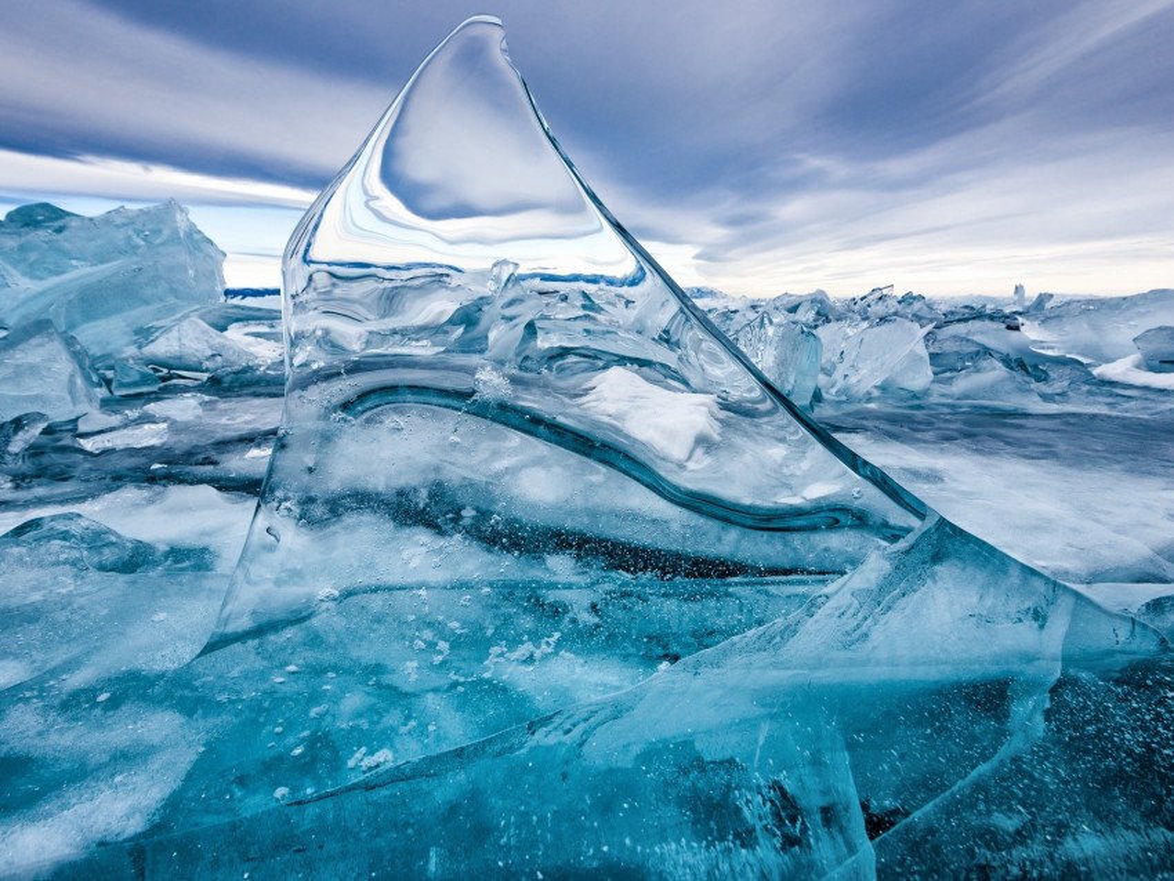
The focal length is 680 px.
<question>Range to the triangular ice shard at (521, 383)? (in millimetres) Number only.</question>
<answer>761</answer>
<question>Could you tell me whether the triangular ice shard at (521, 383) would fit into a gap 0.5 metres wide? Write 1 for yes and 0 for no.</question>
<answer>0</answer>
